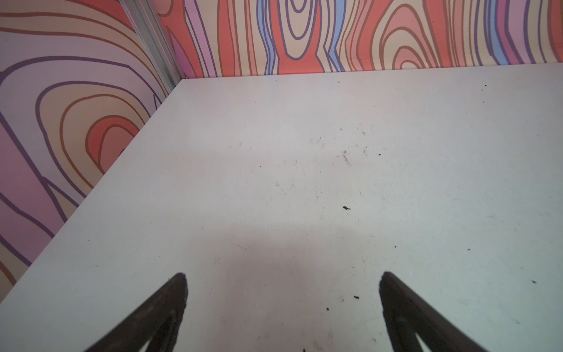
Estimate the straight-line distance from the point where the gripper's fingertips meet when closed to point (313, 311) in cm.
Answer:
7.3

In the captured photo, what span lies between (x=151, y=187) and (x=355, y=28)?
404mm

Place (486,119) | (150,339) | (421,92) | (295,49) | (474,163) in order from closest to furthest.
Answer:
(150,339), (474,163), (486,119), (421,92), (295,49)

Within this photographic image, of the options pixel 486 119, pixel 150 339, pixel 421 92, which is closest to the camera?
pixel 150 339

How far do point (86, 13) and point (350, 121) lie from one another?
40.2 centimetres

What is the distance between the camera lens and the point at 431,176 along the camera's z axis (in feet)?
0.69

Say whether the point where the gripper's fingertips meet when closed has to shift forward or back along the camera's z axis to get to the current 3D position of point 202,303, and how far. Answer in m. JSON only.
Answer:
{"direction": "forward", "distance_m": 0.062}

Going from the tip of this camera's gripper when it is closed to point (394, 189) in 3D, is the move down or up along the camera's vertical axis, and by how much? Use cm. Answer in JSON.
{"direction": "up", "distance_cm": 3.5}

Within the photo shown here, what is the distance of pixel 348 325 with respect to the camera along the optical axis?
0.14m

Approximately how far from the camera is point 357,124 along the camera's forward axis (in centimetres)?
27.2

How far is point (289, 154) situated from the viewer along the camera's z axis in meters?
0.25

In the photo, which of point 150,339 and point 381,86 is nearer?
point 150,339

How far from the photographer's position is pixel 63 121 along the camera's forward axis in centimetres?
25.6

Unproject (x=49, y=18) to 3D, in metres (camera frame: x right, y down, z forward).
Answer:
(-0.286, -0.176, 0.241)

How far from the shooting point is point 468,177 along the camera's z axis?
0.674 ft

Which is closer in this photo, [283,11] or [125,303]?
[125,303]

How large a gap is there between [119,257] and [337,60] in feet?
1.44

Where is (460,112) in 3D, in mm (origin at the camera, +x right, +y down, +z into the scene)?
(243, -77, 269)

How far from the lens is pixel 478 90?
29.5cm

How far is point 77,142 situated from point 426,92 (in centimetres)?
51.4

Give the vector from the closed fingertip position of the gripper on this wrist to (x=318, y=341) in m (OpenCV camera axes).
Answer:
(0.025, 0.058, 0.042)

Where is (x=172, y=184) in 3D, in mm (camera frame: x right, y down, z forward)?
(-132, 12, 236)

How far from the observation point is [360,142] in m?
0.25

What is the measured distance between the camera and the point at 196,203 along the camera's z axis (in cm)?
21.6

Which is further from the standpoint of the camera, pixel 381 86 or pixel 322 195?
pixel 381 86

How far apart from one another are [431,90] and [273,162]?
273 mm

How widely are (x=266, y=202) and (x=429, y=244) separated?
0.496ft
